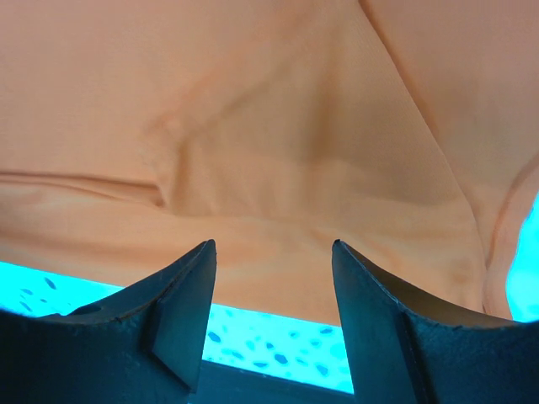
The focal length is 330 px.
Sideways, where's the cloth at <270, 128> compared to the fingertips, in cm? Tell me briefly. 0.2 cm left.
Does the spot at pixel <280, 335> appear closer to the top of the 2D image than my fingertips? No.
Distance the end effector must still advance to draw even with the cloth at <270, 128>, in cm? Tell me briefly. Roughly 7.0 cm.
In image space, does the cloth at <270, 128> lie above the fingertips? Yes.
